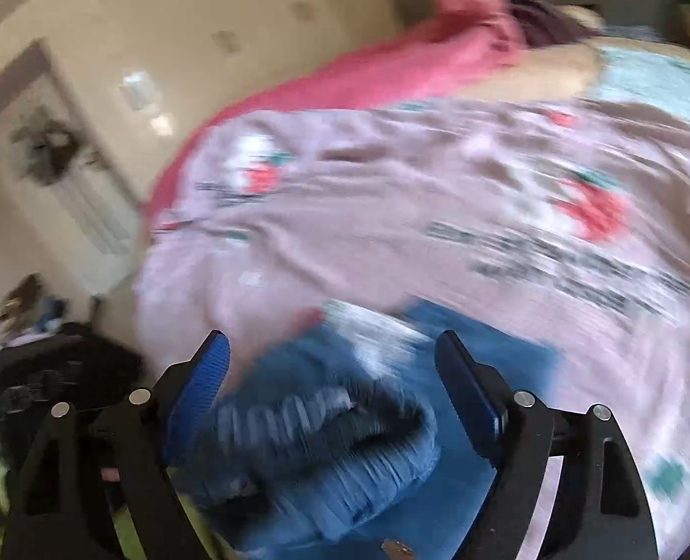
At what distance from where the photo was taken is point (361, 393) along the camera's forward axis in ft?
0.577

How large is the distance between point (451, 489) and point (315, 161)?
22.41 inches

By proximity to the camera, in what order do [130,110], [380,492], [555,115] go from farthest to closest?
[130,110], [555,115], [380,492]

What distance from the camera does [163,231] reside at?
1.927ft

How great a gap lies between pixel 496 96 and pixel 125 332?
2325mm

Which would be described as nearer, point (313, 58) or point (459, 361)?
point (459, 361)

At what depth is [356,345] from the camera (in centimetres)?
20.4

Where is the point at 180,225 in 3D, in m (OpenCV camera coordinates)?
(-0.359, -0.114, 0.592)

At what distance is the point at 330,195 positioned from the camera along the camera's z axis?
44.5 cm

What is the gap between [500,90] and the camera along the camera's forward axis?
0.564 metres

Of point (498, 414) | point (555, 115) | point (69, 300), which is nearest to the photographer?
point (498, 414)

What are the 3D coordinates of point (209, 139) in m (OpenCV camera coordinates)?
(-0.328, -0.337, 0.635)

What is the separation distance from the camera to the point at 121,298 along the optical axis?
7.017 feet

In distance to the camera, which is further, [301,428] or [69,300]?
[69,300]

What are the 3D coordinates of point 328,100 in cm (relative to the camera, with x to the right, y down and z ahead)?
(-3.6, -43.3, 65.1)

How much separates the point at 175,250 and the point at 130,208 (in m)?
2.237

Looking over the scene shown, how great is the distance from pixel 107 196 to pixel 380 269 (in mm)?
2725

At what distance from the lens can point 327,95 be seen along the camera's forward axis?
2.177 ft

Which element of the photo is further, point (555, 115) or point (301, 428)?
point (555, 115)

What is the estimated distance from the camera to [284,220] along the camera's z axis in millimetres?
459

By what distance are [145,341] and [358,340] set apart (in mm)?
411

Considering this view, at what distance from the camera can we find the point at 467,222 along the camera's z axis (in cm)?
28.8

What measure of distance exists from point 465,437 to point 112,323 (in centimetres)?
258.2
